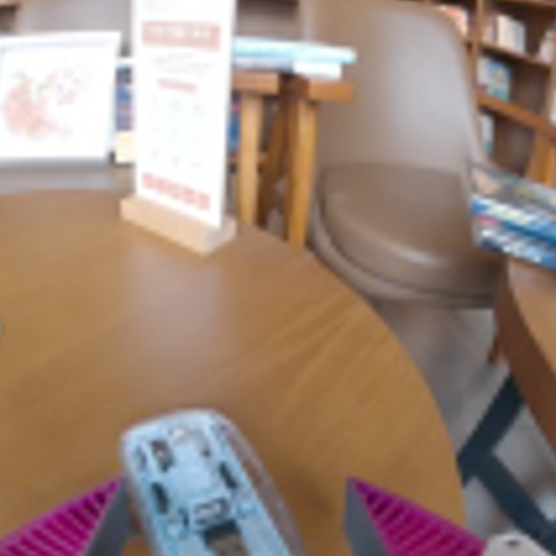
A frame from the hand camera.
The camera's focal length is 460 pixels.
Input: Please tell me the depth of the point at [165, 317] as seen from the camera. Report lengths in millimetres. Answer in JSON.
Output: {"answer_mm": 306}
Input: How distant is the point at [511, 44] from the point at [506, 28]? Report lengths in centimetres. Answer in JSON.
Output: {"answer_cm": 10.4}
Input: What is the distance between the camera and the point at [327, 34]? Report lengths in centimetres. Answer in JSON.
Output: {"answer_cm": 90.4}
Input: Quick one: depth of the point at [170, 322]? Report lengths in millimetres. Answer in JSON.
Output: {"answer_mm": 304}
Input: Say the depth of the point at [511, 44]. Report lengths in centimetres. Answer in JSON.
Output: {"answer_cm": 225.3}
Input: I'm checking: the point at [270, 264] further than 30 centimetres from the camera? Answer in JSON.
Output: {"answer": true}
